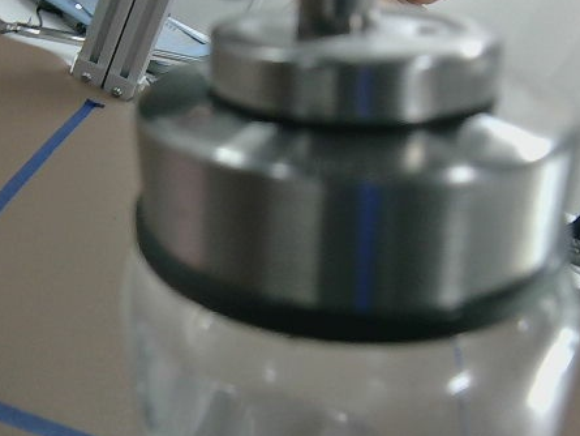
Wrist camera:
**Question:** Which one is less deep in the scene, point x=1, y=371 or point x=87, y=139? Answer in a sentence.
**Answer:** Point x=1, y=371 is in front.

**Question:** In this picture, how far from the camera is point x=7, y=196? Answer in a sentence.
**Answer:** The depth is 40.8 centimeters.

**Question:** What's the depth to point x=202, y=93? Answer in a sentence.
**Answer:** It's 39.9 centimeters away.

**Question:** What depth does the camera see point x=47, y=175 at? Tell me briefly.
**Answer:** Roughly 44.9 centimeters.

**Question:** I'm trying to figure out if point x=1, y=214 or point x=202, y=434 is closer to the camera. Which? Answer in a sentence.
**Answer:** Point x=202, y=434 sits closer.

**Question:** Roughly how far is point x=87, y=139 from point x=1, y=214 in the actual scene? Answer in a sentence.
**Answer:** It comes to 14.3 centimeters.

